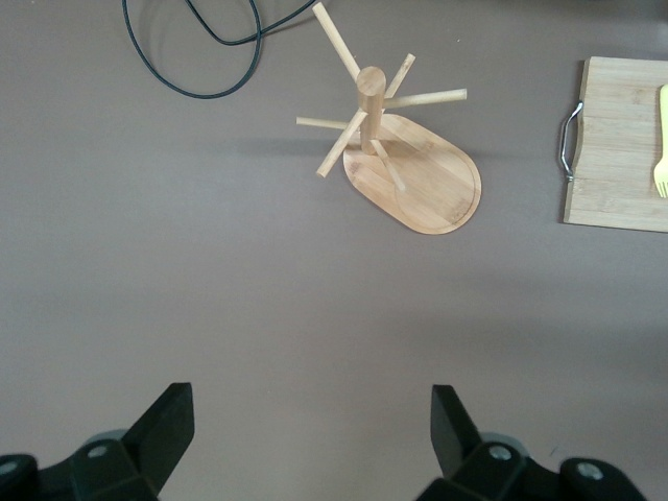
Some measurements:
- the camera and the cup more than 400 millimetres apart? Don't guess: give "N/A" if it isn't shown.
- N/A
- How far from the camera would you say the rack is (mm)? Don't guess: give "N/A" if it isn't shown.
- 608 millimetres
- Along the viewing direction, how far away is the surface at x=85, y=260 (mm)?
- 662 millimetres
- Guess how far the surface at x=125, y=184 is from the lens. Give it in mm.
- 648 millimetres
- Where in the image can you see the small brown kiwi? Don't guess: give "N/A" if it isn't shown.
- N/A
